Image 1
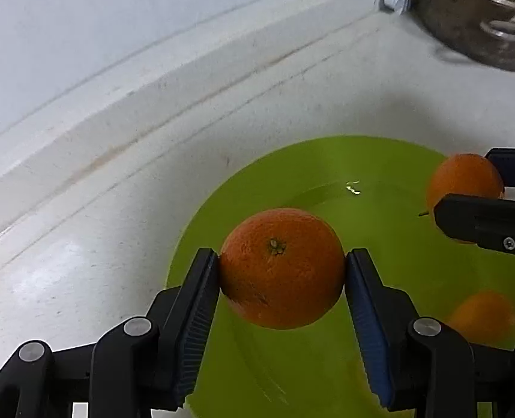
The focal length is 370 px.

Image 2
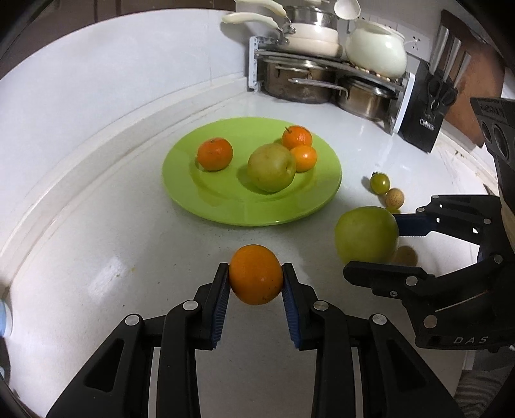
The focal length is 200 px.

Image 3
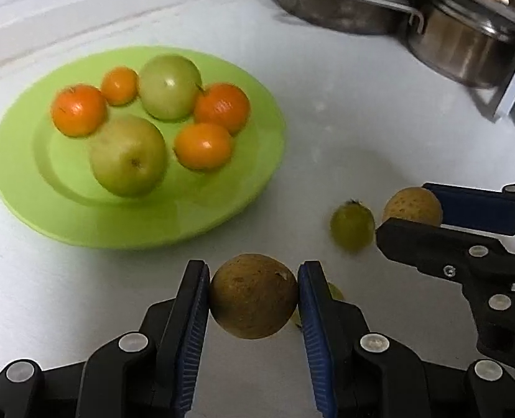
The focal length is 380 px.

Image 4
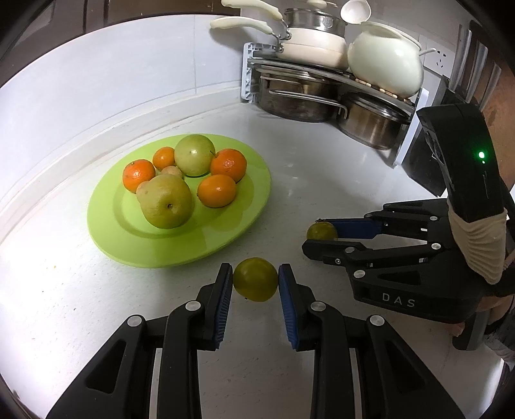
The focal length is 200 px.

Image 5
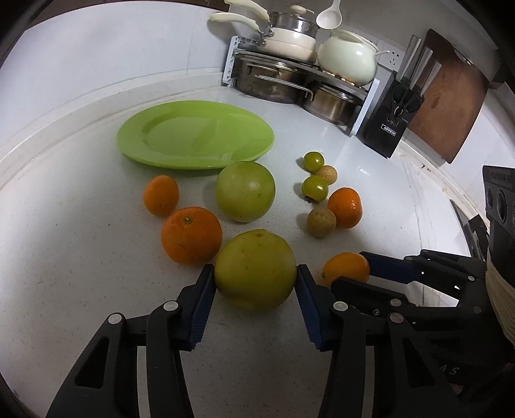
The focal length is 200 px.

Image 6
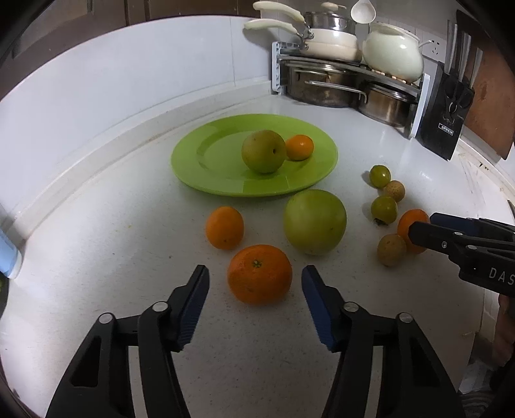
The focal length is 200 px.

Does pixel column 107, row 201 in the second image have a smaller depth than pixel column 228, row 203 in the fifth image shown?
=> No.
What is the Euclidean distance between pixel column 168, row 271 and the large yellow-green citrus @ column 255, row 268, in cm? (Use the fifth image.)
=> 7.2
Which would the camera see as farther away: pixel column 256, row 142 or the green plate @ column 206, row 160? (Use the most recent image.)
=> green plate @ column 206, row 160
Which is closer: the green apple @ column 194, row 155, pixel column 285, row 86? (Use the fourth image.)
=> green apple @ column 194, row 155
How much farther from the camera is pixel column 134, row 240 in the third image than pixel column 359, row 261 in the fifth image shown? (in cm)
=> 7.3
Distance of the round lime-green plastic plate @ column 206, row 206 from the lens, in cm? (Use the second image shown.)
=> 18.1
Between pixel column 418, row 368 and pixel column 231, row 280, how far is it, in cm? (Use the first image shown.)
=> 5.9
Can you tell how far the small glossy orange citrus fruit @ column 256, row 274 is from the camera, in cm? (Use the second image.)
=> 10.0
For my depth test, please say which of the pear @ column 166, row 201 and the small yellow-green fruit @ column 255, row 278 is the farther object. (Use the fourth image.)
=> pear
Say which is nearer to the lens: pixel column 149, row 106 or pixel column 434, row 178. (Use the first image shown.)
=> pixel column 434, row 178
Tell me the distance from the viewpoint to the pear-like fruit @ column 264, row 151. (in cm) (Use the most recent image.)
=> 19.2
